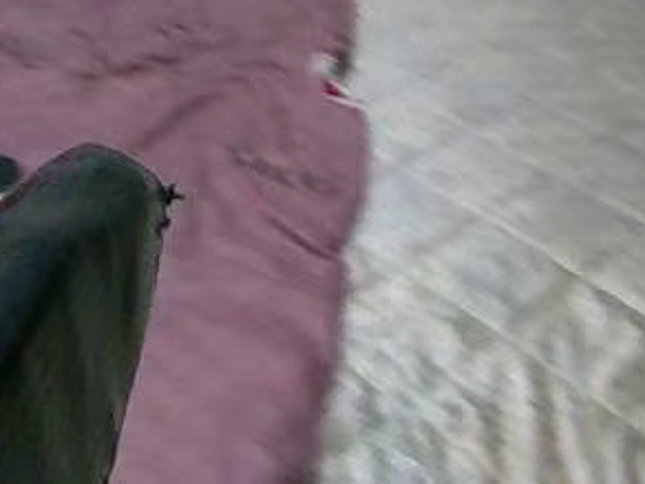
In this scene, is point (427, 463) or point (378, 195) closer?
point (427, 463)

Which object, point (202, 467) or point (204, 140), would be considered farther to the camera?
point (204, 140)

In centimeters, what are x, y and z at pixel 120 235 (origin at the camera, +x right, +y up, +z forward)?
(-1.9, 0.1, 8.5)

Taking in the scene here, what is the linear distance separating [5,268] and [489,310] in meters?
0.586

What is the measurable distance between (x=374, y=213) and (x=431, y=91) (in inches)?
7.86

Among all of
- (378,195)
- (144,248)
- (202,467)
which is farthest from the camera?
(378,195)

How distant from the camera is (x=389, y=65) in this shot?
89.6 centimetres

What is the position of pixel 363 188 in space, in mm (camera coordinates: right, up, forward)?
(34, 43, 737)

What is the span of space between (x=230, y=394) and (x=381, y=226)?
0.215 m

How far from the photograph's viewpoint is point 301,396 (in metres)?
0.543

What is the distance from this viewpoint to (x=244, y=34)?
887mm

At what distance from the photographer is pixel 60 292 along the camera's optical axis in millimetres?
73

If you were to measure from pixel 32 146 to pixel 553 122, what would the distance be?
458 mm

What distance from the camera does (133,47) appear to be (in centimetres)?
86.3

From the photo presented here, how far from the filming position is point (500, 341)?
0.617m

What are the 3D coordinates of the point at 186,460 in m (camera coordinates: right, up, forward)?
(-0.073, -0.118, 0.510)

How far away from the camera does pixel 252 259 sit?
642 mm

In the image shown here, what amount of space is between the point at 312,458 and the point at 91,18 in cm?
55.1

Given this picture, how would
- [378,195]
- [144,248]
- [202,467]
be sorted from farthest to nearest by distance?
[378,195] > [202,467] > [144,248]

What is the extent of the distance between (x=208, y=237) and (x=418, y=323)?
0.162m

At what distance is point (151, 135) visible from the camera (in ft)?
2.469

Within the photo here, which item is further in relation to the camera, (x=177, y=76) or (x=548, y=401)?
(x=177, y=76)

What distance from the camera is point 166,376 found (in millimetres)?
557
